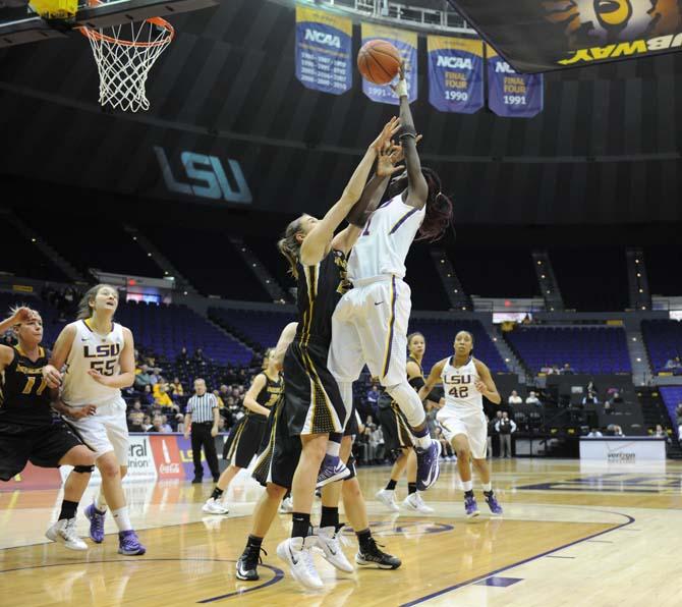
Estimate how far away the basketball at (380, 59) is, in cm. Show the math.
Edges: (379, 39), (379, 85)
True span: about 30.5 cm
Span in the image = 85 - 39 = 46 px
Focal length: about 830 px
Distance = focal length * true span / span in the image = 830 * 30.5 / 46 = 550.3 cm
